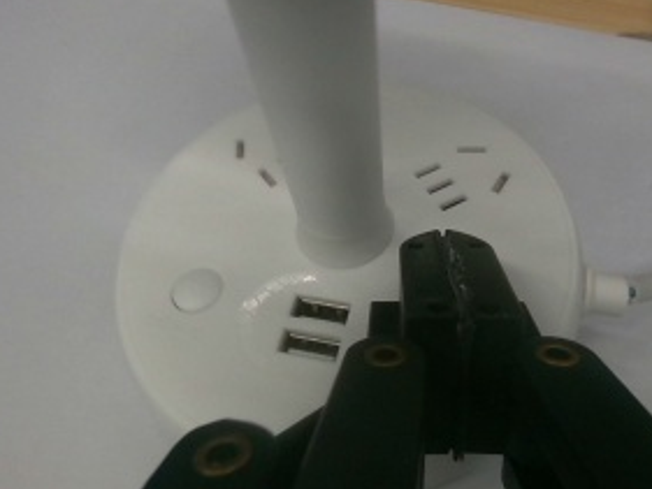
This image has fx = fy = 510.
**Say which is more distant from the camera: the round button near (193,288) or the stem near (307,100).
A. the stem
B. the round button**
B

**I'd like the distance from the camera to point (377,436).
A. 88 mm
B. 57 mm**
B

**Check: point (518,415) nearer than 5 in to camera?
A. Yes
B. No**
A

